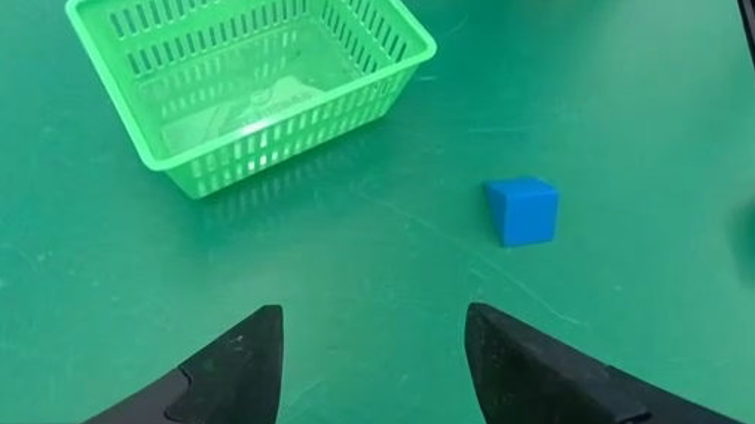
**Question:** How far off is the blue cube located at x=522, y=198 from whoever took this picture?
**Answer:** 24.7 centimeters

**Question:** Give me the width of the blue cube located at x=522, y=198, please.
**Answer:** 3.2 centimeters

